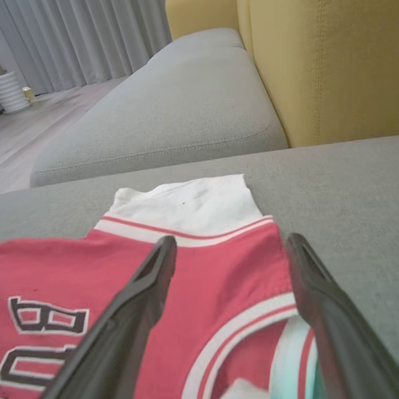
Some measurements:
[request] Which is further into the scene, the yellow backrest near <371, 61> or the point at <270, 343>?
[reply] yellow backrest near <371, 61>
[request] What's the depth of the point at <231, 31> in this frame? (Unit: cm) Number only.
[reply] 211.2
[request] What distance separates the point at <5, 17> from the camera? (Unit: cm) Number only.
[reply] 339.1
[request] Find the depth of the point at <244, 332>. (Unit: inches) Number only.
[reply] 5.6
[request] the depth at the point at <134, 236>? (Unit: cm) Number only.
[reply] 23.3
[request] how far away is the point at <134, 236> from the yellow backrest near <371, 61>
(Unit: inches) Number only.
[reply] 15.8
